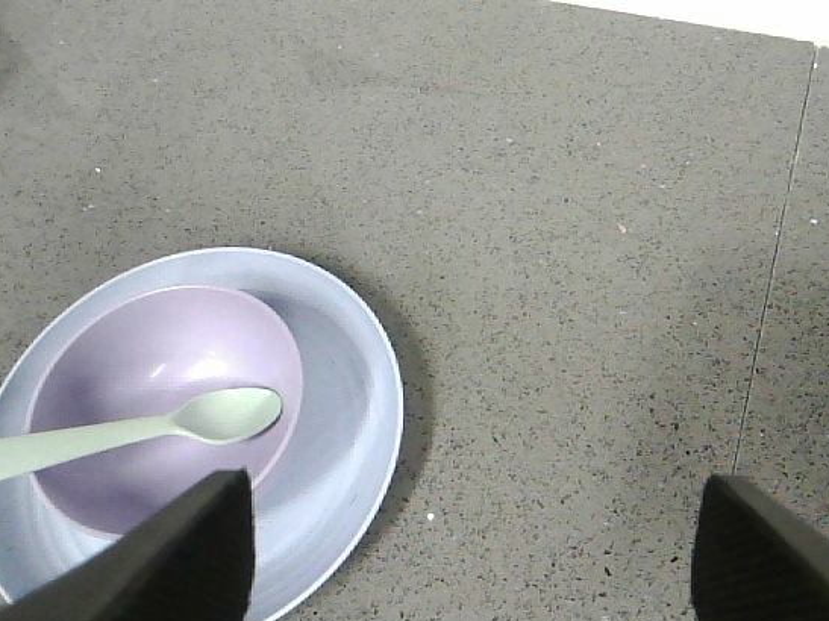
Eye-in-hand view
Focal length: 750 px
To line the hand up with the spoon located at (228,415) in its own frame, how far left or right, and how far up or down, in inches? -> left by 5.3 inches and down by 4.4 inches
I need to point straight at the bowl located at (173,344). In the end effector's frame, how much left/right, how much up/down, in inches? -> left by 6.8 inches and down by 3.4 inches
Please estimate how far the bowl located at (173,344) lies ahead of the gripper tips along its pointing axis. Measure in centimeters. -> 29.8 centimeters
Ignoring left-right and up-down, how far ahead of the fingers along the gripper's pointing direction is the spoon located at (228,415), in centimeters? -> 26.3 centimeters
